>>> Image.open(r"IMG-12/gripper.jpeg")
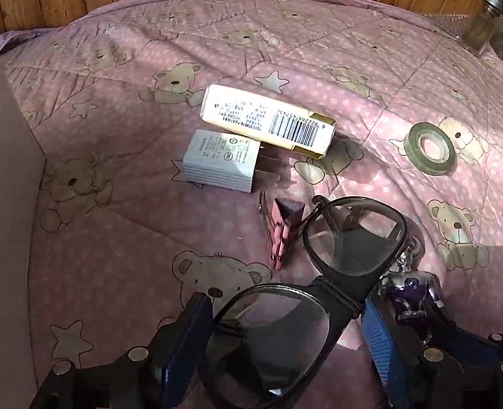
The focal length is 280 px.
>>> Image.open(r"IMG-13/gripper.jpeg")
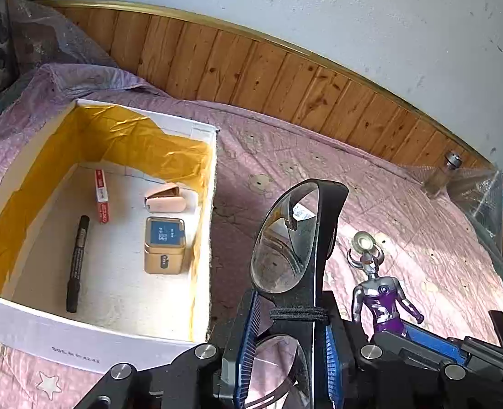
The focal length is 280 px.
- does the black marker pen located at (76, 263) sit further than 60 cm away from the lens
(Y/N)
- N
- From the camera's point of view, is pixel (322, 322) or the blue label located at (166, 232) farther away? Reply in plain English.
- Farther: the blue label located at (166, 232)
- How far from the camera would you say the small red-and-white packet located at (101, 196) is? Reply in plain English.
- 33.2 cm, roughly.
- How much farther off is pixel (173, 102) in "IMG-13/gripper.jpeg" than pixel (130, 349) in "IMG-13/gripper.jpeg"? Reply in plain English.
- Something like 51.3 cm.
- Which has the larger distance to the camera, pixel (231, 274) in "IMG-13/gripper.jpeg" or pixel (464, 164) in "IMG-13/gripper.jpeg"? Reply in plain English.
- Pixel (464, 164) in "IMG-13/gripper.jpeg".
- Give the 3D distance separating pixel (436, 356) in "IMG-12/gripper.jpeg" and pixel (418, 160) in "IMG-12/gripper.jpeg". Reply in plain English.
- Close to 17.4 cm.
